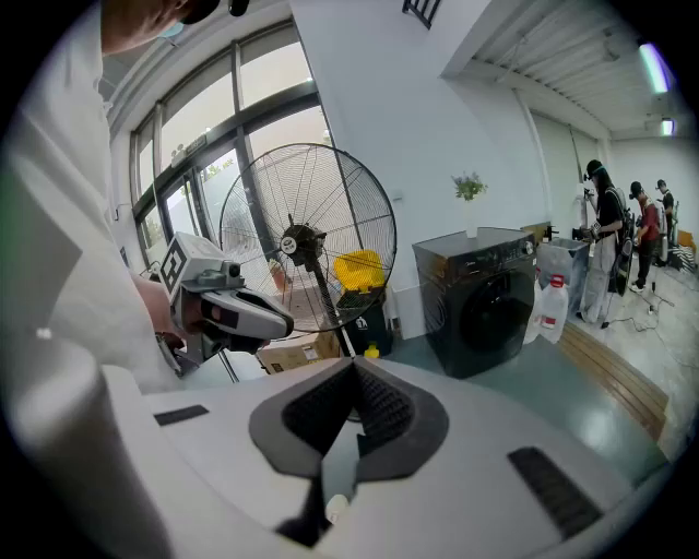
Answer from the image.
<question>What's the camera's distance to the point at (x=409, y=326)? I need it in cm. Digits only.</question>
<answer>138.2</answer>
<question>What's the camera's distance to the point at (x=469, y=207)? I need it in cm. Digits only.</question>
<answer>76.8</answer>
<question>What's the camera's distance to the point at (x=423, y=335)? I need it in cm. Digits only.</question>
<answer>138.6</answer>
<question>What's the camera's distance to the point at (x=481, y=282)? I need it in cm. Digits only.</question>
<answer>65.4</answer>
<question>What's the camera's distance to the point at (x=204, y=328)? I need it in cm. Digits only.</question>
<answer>15.4</answer>
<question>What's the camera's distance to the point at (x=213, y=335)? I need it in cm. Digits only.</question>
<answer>15.8</answer>
